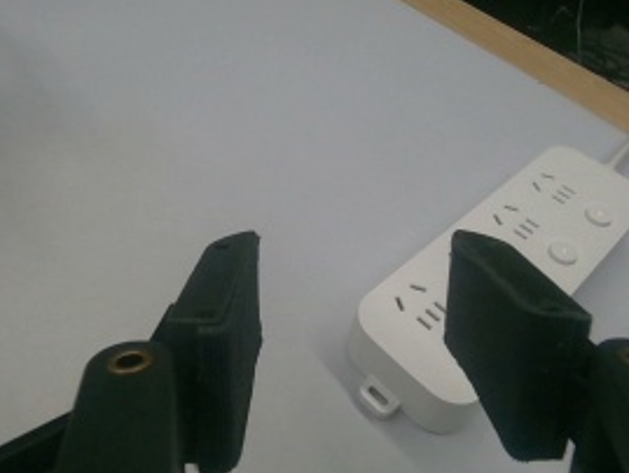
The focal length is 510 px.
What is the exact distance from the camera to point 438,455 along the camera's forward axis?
0.739 feet

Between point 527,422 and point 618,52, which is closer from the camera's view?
point 527,422

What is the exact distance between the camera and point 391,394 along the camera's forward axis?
23.0 centimetres

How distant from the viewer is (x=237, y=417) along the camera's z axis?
2.97 inches

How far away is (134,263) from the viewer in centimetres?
27.4

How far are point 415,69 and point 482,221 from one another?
203 mm

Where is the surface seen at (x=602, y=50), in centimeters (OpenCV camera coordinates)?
(95.3, -61.7, 170.3)

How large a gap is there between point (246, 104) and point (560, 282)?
0.244 meters

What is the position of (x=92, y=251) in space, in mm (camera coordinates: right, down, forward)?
(-123, 8, 277)

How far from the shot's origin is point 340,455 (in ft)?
0.723

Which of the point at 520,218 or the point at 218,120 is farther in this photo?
the point at 218,120

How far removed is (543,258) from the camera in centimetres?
26.4

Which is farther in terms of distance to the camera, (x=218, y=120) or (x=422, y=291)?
(x=218, y=120)

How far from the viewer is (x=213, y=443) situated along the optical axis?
0.073 m

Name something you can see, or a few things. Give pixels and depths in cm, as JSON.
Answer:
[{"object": "power strip", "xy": [534, 225], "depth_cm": 27.8}]

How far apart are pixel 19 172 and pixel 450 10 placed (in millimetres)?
449

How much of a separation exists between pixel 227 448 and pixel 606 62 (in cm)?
201.1

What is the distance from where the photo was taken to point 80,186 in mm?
308
